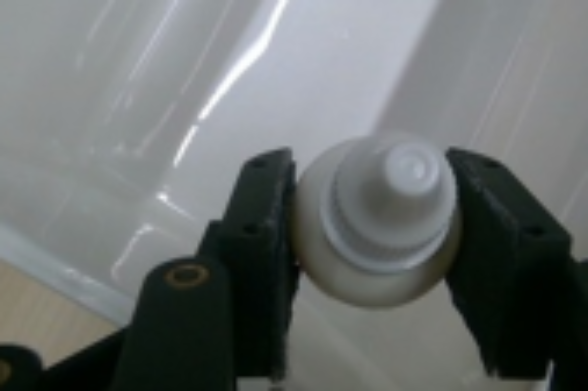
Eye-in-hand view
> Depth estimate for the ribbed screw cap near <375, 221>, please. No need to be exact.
about 0.08 meters
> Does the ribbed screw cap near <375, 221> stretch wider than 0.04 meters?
no
